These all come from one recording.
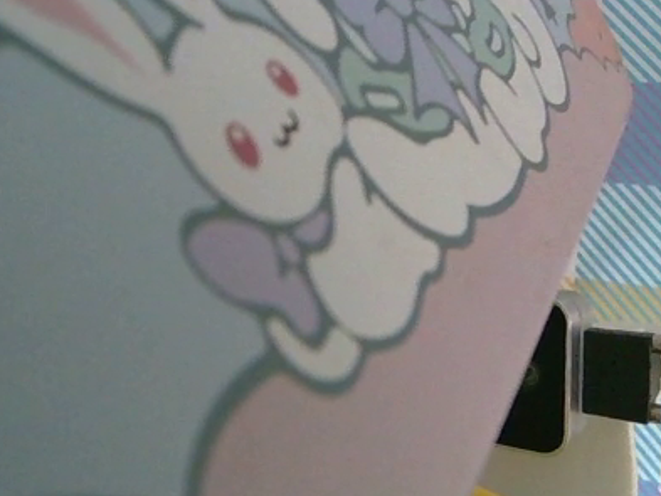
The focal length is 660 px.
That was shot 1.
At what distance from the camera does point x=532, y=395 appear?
about 17.7 cm

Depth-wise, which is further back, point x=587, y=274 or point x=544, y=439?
point x=587, y=274

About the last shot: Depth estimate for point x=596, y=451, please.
about 18.0 cm

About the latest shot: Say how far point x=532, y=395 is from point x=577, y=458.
about 2.2 cm

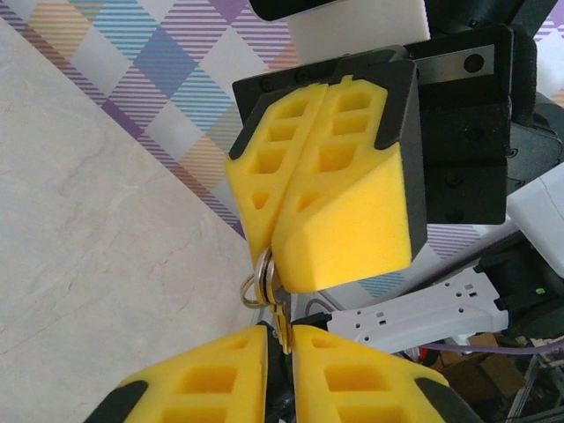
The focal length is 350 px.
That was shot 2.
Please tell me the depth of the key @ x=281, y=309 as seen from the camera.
about 8.2 cm

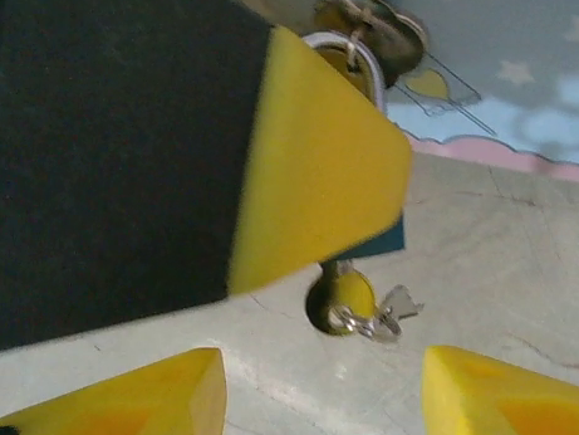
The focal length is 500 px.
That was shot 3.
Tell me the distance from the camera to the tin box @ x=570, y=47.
about 7.9 cm

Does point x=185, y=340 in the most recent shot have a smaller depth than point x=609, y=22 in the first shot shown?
yes

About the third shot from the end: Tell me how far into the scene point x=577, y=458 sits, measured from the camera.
about 18.1 cm

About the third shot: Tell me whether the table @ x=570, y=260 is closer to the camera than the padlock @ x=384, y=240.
no

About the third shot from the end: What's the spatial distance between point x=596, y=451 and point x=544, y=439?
about 1.6 cm

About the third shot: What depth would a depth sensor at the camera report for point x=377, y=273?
about 18.1 cm

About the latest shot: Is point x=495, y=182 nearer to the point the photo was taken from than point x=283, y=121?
no

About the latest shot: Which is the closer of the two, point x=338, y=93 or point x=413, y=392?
point x=338, y=93

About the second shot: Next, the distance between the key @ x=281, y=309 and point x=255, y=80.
about 9.4 cm

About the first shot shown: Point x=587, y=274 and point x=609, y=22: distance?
about 22.4 cm

